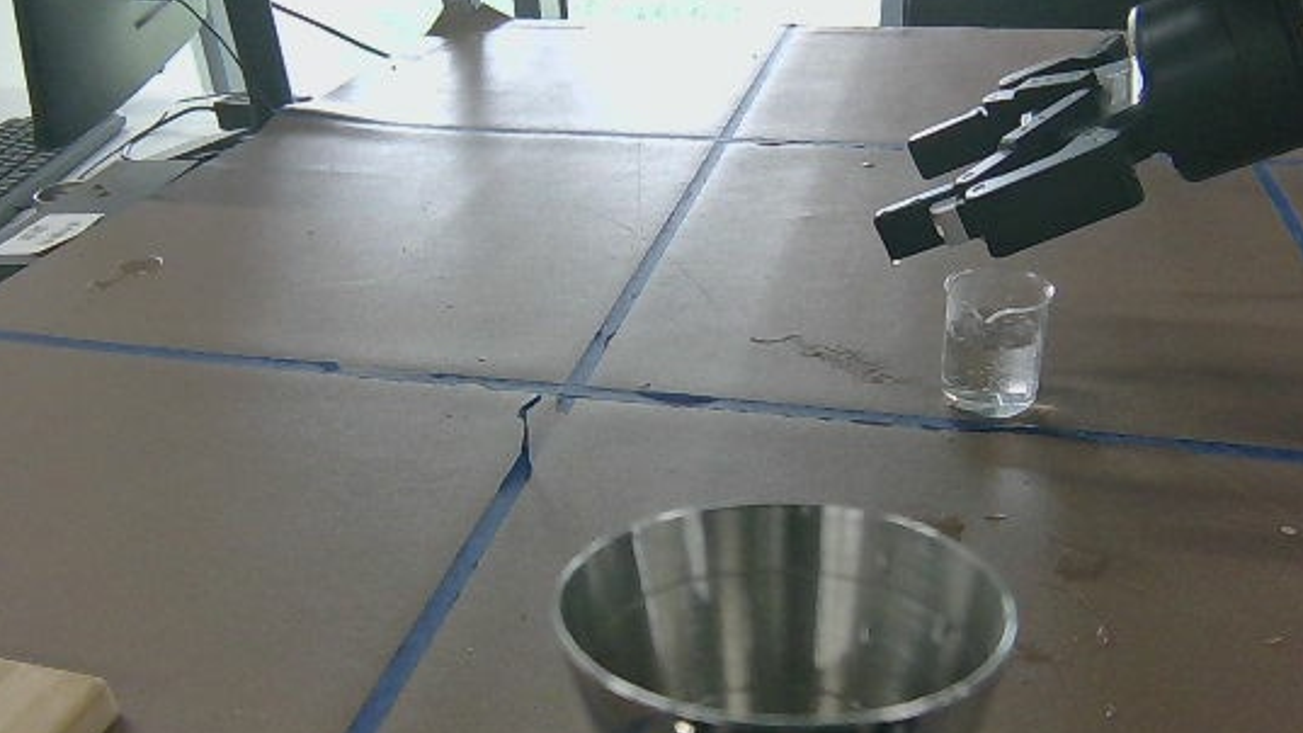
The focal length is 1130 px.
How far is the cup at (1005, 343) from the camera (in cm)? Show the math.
Actual size ≈ 4.4 cm
Edge pixels: (944, 335), (1041, 349)
Size in the image = √((1041 - 944)² + (349 - 335)²) = 98 px
Distance from the camera = focal length · actual size / size in the image = 1130 · 4.4 / 98 = 50.7 cm
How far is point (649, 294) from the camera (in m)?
0.669
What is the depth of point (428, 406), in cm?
56.7
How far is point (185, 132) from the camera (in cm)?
119.0
